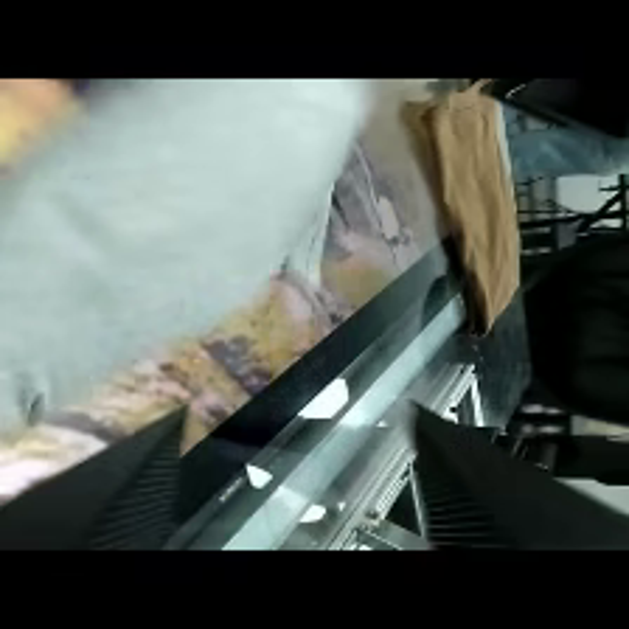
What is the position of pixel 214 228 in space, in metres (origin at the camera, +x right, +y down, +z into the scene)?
(-0.056, -0.069, 0.485)

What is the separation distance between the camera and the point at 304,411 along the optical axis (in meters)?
0.591

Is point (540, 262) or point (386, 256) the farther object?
point (540, 262)

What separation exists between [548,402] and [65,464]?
1.520 m

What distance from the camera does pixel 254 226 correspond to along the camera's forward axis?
524 millimetres

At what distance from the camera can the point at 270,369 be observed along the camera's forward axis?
0.544m

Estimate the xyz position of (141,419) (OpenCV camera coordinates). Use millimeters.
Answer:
(-94, 59, 421)

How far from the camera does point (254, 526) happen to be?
11.0 cm

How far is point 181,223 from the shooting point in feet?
1.494

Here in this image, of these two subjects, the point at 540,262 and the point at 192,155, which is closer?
the point at 192,155

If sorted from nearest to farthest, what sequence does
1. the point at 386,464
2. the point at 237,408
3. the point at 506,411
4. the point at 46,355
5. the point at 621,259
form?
the point at 46,355 < the point at 237,408 < the point at 386,464 < the point at 506,411 < the point at 621,259

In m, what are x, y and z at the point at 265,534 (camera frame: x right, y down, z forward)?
(-0.004, 0.034, 0.108)

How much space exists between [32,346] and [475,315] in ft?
2.267

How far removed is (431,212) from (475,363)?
23.9cm

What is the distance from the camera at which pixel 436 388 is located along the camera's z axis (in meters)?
0.824

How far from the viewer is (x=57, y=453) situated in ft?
1.203

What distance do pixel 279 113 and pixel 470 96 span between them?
422 millimetres

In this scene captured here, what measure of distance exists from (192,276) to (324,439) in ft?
0.707

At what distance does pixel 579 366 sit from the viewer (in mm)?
1601

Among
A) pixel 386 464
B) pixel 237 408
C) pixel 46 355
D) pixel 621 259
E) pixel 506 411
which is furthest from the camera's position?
pixel 621 259

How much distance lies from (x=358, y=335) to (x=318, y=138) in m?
0.196

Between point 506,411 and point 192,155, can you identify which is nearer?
point 192,155

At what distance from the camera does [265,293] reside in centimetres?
53.6
